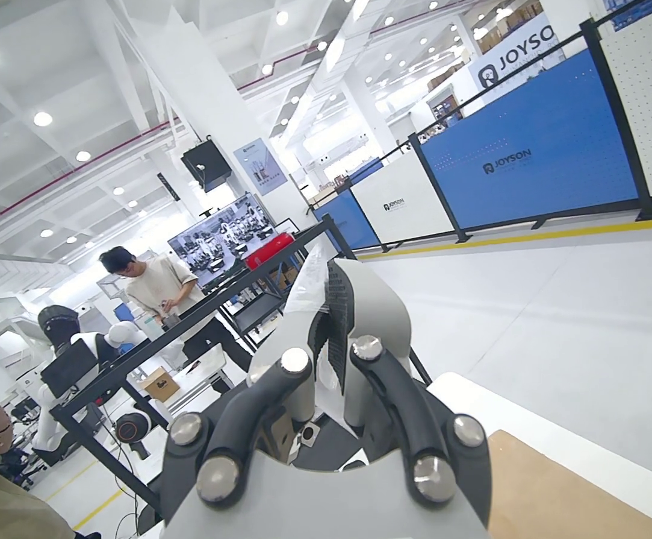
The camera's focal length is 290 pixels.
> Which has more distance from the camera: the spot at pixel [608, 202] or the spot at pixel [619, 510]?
It would be the spot at pixel [608, 202].
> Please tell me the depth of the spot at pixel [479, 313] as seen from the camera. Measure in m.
It's roughly 1.73 meters from the lens.
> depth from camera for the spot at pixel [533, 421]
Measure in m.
Looks like 0.51 meters.
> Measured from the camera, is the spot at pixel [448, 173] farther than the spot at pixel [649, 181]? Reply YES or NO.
YES.
